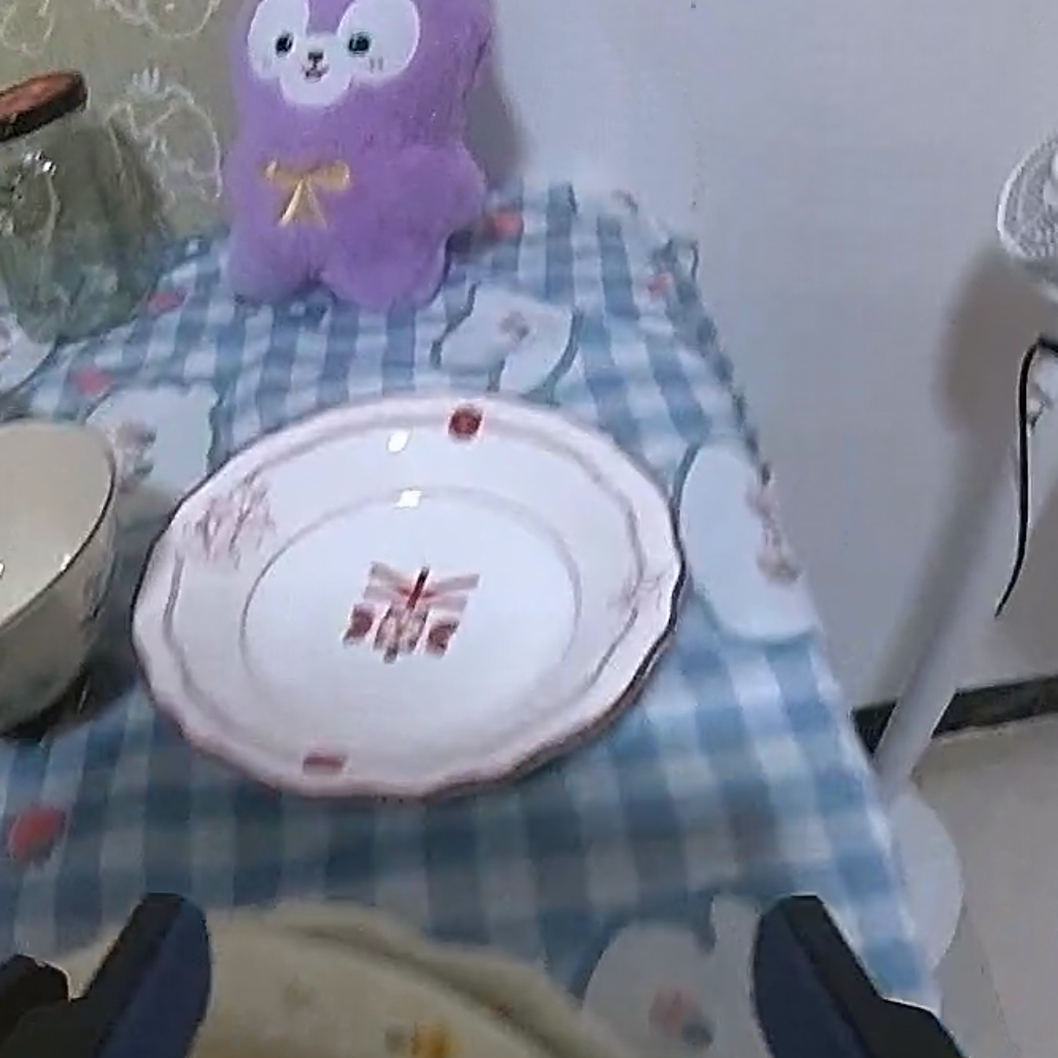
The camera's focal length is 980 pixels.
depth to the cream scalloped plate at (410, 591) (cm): 33.8
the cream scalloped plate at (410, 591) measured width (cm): 17.3
